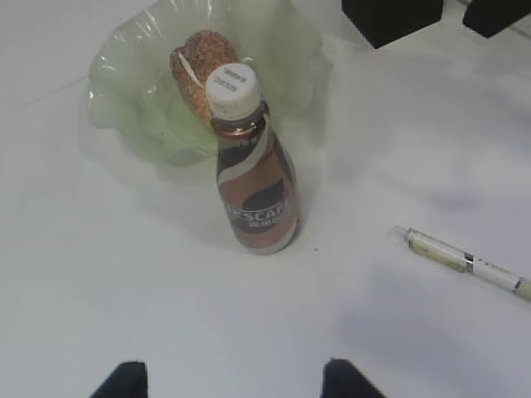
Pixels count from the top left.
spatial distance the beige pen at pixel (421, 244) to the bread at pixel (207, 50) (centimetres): 24.8
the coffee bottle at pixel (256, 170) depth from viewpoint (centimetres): 36.9
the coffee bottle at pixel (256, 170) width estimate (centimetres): 4.9
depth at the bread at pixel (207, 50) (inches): 19.4
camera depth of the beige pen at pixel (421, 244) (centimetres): 42.3
